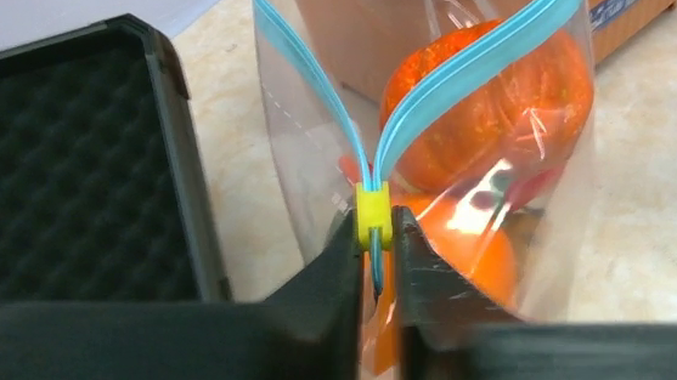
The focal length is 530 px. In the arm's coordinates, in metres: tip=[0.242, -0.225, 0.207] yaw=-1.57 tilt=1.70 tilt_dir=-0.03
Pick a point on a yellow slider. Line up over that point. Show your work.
Yellow slider: at (372, 213)
Going straight down, the gripper lands at: (380, 220)
Error right in the image: about 0.002 m
Error up in the image: about -0.013 m
Image right, in the arm's axes = (cos(yaw), sin(yaw)) = (cos(-1.57), sin(-1.57)) = (0.001, -1.000)
Image up, in the arm's axes = (-sin(yaw), cos(yaw)) = (1.000, 0.001)
Move = error right * image right + error up * image up = 0.002 * (0.001, -1.000) + (-0.013) * (1.000, 0.001) = (-0.013, -0.002) m
Target = tip + move = (0.242, -0.225) + (-0.013, -0.002) = (0.229, -0.227) m
Length of the move = sqrt((-0.013)^2 + (-0.002)^2) = 0.013 m
Lined up to begin with (within 0.02 m)? 0.013 < 0.02, so yes
